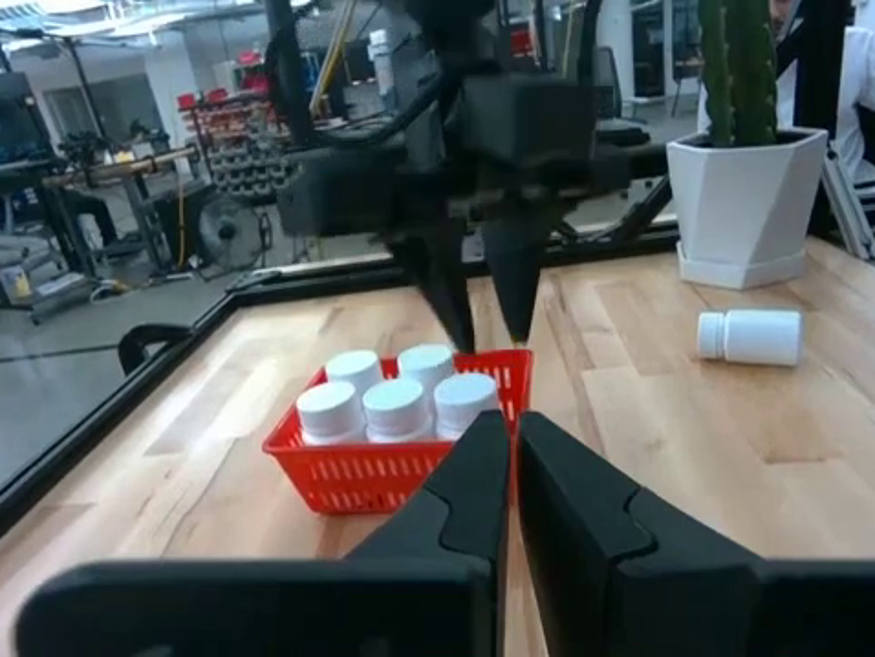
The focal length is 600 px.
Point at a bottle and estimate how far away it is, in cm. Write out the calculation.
Position in the image: (742, 335)
Edges: (748, 364), (750, 311)
Size in pixels = sqrt((750 - 748)^2 + (364 - 311)^2) = 53 px
Real size: about 3.8 cm
Distance = focal length * real size / size in pixels = 600 * 3.8 / 53 = 43.0 cm
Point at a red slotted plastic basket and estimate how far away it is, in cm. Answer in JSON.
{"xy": [352, 476], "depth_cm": 33.4}
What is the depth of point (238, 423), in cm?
46.9
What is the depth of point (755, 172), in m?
0.524
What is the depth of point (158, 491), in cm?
40.2
